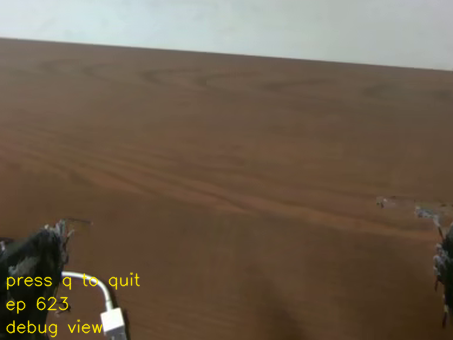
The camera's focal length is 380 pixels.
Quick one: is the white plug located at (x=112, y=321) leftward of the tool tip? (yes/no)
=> yes
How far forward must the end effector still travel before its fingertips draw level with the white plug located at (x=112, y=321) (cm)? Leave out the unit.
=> 10.5
